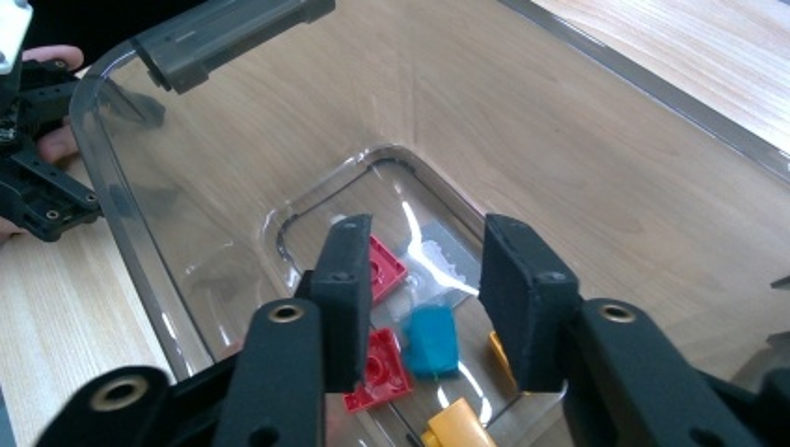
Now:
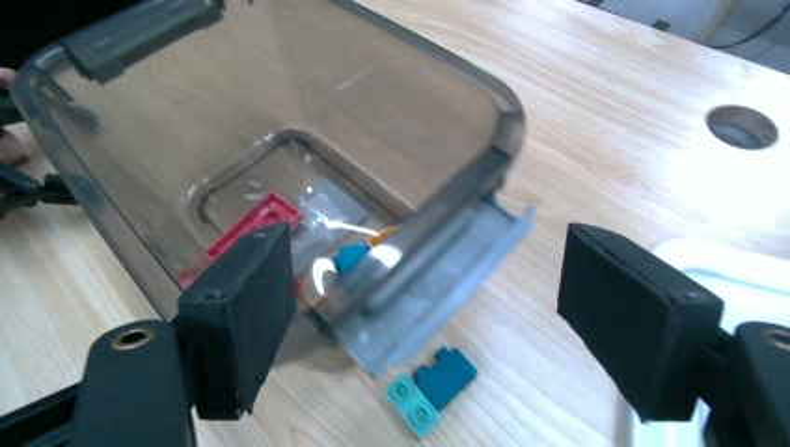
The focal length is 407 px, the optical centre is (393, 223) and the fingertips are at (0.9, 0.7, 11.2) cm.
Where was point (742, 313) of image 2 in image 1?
out of view
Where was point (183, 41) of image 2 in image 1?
[281, 35]
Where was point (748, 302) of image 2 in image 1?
out of view
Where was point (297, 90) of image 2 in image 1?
[405, 97]
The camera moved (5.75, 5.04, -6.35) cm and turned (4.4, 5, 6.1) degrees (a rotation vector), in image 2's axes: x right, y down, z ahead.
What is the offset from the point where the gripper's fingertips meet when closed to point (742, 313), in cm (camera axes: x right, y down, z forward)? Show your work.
Match in image 1: out of view, so can't triangulate
Depth by eye: about 23.8 cm
Right of the camera: about 20.6 cm
Down from the camera: about 5.4 cm
Offset = (right, down, depth) - fingertips = (20.6, 5.4, 23.8) - (0.9, 0.7, 11.2) = (19.7, 4.7, 12.6) cm
Is that point where the fingertips would close? no
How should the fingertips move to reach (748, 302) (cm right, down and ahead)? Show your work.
Match in image 1: out of view, so can't triangulate
Depth by eye: about 24.1 cm
Right of the camera: about 21.2 cm
Down from the camera: about 4.8 cm
Offset = (right, down, depth) - fingertips = (21.2, 4.8, 24.1) - (0.9, 0.7, 11.2) = (20.3, 4.1, 12.9) cm
Is that point where the fingertips would close? no
